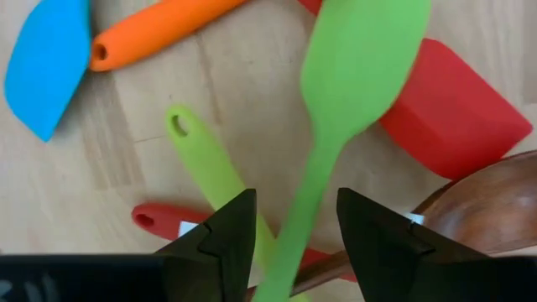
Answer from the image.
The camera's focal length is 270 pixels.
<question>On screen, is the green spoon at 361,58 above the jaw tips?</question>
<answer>Yes</answer>
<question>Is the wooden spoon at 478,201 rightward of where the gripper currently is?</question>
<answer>Yes</answer>
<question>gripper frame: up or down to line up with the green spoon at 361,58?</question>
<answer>up</answer>
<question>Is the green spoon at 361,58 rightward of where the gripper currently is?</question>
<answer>Yes</answer>
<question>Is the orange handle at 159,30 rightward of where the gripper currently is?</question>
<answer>No</answer>
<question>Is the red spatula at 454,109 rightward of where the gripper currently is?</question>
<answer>Yes</answer>
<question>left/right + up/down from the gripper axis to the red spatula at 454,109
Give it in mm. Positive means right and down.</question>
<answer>[68, -33]</answer>
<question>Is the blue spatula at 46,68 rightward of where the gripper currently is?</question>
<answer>No</answer>
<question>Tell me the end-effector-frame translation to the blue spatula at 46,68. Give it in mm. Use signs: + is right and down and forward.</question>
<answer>[-121, -49, 43]</answer>
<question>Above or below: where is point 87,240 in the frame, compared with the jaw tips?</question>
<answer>Below</answer>
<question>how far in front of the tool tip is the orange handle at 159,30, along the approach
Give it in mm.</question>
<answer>41</answer>
